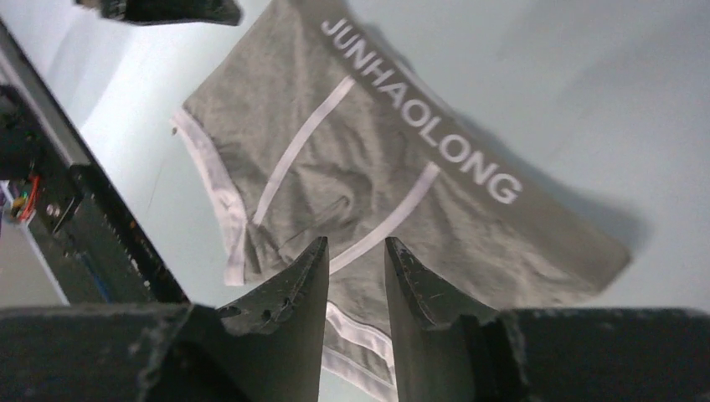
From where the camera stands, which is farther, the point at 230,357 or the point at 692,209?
the point at 692,209

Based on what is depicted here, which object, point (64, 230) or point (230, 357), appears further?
point (64, 230)

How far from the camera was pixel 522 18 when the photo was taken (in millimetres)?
233

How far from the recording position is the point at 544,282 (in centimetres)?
23.4

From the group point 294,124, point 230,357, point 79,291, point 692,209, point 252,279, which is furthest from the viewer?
point 79,291

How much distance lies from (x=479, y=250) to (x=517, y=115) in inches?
3.70

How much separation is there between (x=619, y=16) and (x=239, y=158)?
296 millimetres

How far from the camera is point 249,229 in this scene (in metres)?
0.323

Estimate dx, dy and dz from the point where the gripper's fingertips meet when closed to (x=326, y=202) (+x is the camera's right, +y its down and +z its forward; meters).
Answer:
(-0.025, -0.017, 0.143)

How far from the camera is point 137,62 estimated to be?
1.217 ft

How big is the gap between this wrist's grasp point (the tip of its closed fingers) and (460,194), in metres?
0.128

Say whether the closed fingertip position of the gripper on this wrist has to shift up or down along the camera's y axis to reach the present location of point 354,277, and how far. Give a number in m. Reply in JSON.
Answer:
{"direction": "down", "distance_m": 0.042}

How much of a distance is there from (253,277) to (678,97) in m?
0.328

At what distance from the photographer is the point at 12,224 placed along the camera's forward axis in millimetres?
465

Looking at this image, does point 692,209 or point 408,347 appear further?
point 692,209

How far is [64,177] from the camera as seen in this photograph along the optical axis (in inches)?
16.13

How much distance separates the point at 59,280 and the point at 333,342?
363 millimetres

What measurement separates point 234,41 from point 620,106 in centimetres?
30.3

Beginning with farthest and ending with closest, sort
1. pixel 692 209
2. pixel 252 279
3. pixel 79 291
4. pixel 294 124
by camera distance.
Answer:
pixel 79 291
pixel 252 279
pixel 294 124
pixel 692 209

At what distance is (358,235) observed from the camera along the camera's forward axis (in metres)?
0.283

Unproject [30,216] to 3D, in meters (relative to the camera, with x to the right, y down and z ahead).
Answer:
(-0.407, 0.017, 0.443)

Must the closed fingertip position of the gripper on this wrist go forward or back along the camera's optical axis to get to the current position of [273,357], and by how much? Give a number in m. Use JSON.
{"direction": "back", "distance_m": 0.098}

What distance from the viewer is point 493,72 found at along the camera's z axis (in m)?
0.242

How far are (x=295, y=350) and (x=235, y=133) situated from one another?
29.2 cm

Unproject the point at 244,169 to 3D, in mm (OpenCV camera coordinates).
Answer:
(-101, -30, 322)

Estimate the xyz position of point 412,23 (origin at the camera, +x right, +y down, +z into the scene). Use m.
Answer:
(0.040, -0.131, 0.261)

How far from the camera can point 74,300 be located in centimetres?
41.6
